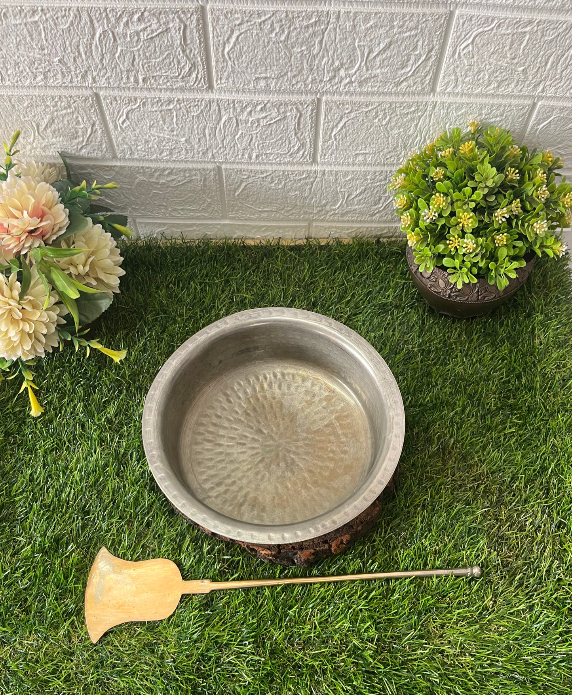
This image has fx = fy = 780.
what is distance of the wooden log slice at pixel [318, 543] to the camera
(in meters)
0.734 m

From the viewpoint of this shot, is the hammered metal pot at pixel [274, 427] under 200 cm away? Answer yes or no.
Yes

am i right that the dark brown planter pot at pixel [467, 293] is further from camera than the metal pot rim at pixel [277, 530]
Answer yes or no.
Yes

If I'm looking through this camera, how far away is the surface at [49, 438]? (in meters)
0.838 m

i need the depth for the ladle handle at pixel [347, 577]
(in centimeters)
75.1 cm

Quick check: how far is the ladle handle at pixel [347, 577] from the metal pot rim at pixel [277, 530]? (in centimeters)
10.7 cm

